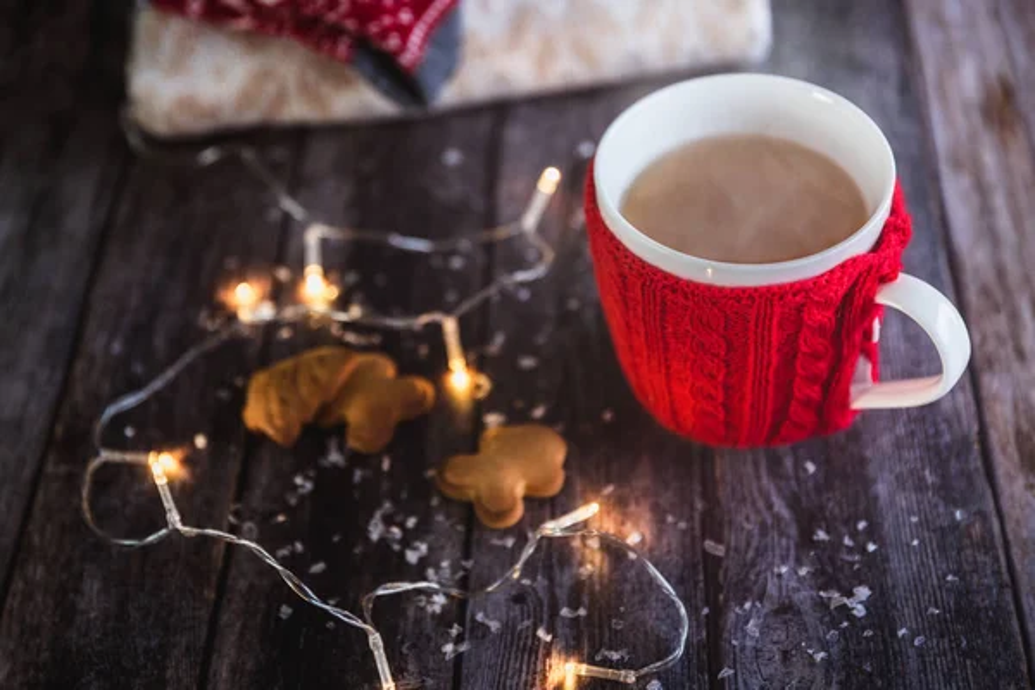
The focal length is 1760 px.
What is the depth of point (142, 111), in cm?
66.5
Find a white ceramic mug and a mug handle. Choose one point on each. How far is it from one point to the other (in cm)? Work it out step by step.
White ceramic mug: at (815, 133), depth ≈ 52.5 cm
Mug handle: at (939, 333), depth ≈ 48.5 cm
Difference in the image plane ≈ 6.6 cm
Depth difference = 52.5 − 48.5 = 4.0 cm
Distance = √(difference in the image plane² + depth difference²) = √(6.6² + 4.0²) = 7.7 cm
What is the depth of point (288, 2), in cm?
64.6
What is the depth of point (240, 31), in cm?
66.5
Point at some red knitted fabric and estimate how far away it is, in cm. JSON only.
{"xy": [744, 340], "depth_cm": 49.5}
